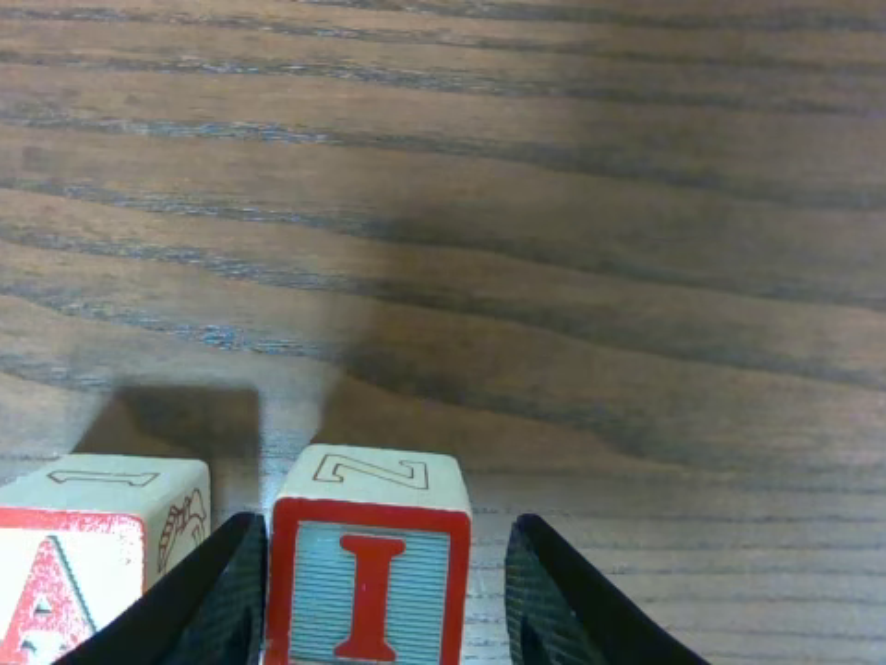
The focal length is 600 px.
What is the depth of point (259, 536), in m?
0.091
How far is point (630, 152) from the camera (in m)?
0.113
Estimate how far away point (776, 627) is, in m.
0.117
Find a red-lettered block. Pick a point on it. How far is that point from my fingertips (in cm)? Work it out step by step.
Where the fingertips would meet: at (374, 546), depth ≈ 9.5 cm
Red-lettered block: at (370, 551), depth ≈ 8.4 cm
Forward = object depth - fingertip depth = 8.4 - 9.5 = -1.1 cm
Right of the fingertips ≈ 0.0 cm
Down from the fingertips ≈ -0.3 cm
Distance = sqrt(forward^2 + right^2 + down^2) = sqrt((-1.1)^2 + 0.0^2 + (-0.3)^2) = 1.1 cm
